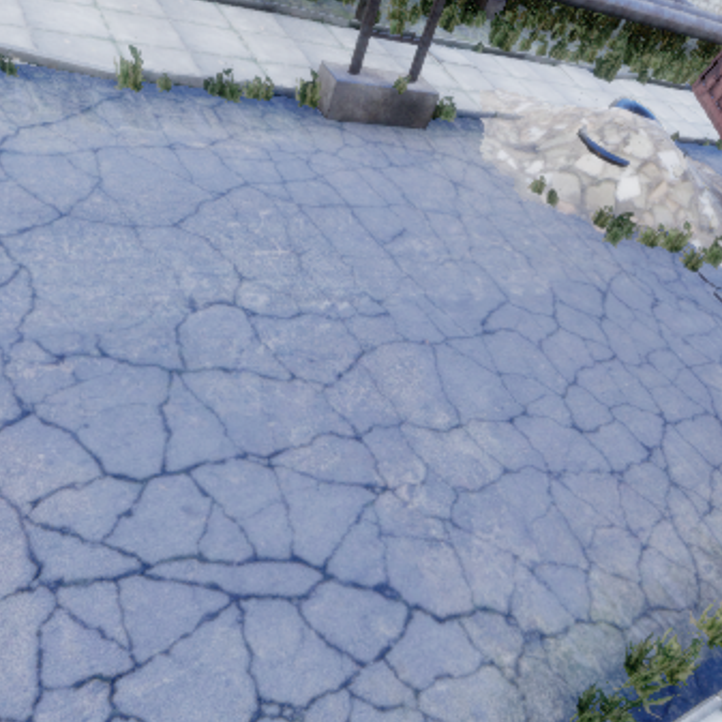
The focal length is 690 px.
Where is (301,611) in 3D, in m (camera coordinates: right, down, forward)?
(-0.37, 1.65, 4.56)

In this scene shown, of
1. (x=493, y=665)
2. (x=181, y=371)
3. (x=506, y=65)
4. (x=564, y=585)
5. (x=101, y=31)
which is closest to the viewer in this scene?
(x=493, y=665)

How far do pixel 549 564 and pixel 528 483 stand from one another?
80cm

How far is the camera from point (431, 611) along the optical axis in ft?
15.8

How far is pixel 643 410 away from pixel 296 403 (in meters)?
3.88

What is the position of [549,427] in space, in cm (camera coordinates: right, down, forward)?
(187, 65, 658)

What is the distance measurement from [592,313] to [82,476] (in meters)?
6.08

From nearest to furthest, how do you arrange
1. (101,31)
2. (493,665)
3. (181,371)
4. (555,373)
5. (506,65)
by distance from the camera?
(493,665) → (181,371) → (555,373) → (101,31) → (506,65)

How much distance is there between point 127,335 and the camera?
5.85 metres

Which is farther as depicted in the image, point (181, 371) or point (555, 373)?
point (555, 373)

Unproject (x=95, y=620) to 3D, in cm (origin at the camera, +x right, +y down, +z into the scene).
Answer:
(-154, 153, 418)

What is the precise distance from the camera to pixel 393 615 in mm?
4713

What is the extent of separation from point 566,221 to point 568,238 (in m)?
0.50

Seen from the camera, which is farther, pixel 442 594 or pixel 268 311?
pixel 268 311

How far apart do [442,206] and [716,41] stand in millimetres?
17070

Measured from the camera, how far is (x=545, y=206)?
995 centimetres

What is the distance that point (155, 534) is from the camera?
467cm

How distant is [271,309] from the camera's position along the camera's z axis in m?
6.60

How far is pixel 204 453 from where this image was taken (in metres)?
5.23

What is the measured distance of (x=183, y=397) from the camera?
219 inches

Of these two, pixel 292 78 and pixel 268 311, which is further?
pixel 292 78

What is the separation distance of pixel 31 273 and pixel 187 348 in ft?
4.76

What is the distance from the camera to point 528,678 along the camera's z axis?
15.3 ft
